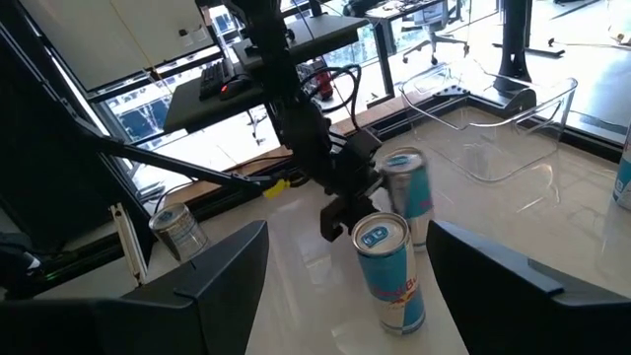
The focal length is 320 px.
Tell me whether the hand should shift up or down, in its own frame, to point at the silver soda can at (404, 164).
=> down
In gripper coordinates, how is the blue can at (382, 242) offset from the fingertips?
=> right 0.043 m, down 0.096 m and forward 0.149 m
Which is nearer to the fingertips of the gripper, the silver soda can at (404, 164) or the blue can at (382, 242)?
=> blue can
